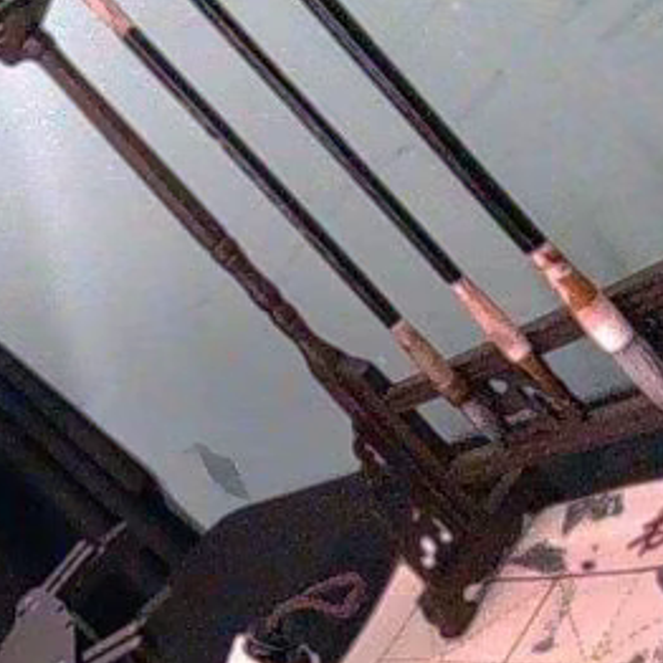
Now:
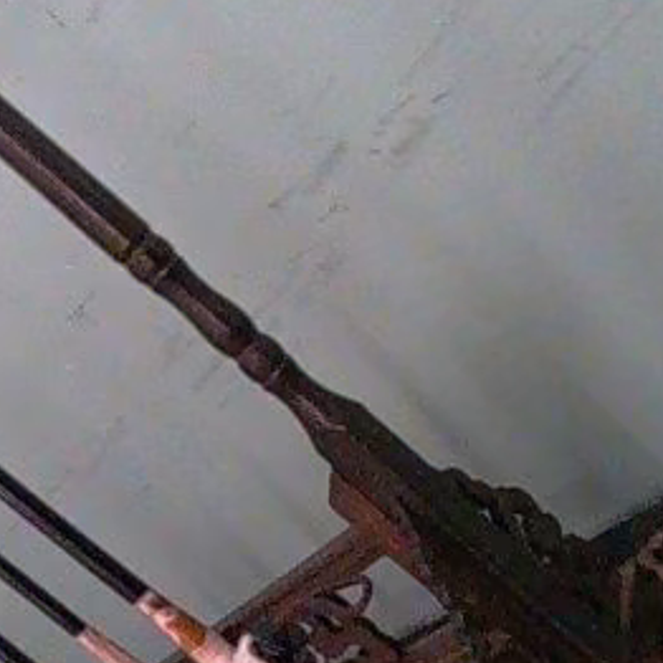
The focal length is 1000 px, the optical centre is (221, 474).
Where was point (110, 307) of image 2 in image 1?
out of view
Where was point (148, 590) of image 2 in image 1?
[545, 241]
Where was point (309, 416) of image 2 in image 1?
out of view
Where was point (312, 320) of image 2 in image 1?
out of view
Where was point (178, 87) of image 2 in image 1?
out of view
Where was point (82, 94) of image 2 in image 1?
out of view
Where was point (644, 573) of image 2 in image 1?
out of view
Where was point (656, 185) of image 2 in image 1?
out of view
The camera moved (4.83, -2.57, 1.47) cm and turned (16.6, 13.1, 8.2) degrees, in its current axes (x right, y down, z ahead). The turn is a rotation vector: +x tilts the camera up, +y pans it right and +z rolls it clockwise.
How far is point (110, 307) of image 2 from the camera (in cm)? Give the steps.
In image 1: out of view, so can't triangulate
Depth ≈ 43.3 cm
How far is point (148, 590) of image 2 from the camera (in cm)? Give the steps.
In image 1: (545, 241)
Lens distortion: small
Without the rotation = (545, 241) rotated by (-16.6, -13.1, -8.2) degrees = (286, 514)
Disparity in x = 286 - 148 = 138 px
Pixels from centre = 286 - 221 = 65 px
Depth = (focal length * move right - pixels from centre * move ahead) / disparity = (1000 * 4.83 - 65 * 1.47) / 138 = (4830 - 95.55) / 138 = 4734.45 / 138 = 34.3 cm
